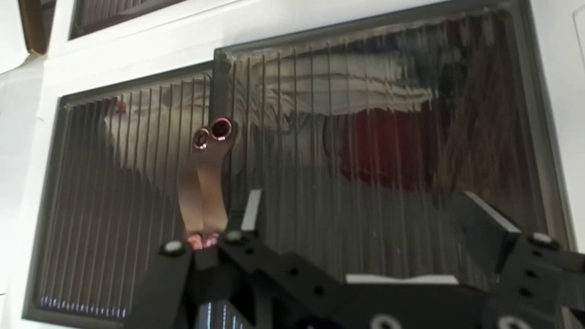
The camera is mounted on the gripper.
- Is point (248, 30) nearer than 20 cm to the camera or not? Return JSON.
- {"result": false}
- closest to cam between point (478, 251) and point (36, 21)? Return JSON.
- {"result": "point (478, 251)"}
- What depth would a depth sensor at the camera report for point (391, 293) in cm? Return JSON.
- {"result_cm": 9.0}
- Which lies at a shorter distance from the camera: point (513, 132) or point (107, 234)? Return JSON.
- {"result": "point (513, 132)"}
- Tell me the distance from the viewpoint to point (176, 33). Report lengths in cm. Return JSON.
- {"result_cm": 29.6}
